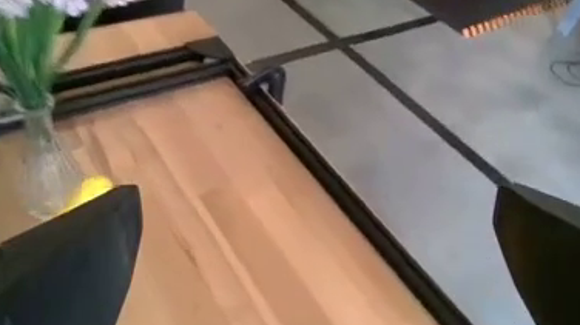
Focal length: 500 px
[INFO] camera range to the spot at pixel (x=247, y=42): 2303 millimeters.
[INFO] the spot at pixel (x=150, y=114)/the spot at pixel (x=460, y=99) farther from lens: The spot at pixel (x=460, y=99).
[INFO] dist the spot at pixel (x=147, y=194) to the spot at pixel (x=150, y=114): 141 millimeters.
